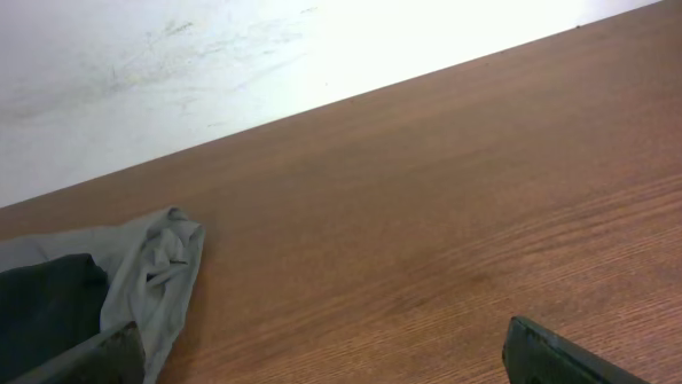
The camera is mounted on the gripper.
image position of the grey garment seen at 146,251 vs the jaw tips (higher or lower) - Higher
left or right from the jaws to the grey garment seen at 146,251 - Left
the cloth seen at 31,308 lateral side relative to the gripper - Left
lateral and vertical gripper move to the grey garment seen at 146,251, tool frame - 0.156 meters to the left, 0.103 meters down
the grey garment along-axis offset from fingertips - 0.200 meters
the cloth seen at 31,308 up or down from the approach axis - Down
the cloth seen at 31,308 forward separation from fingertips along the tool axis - 0.134 meters
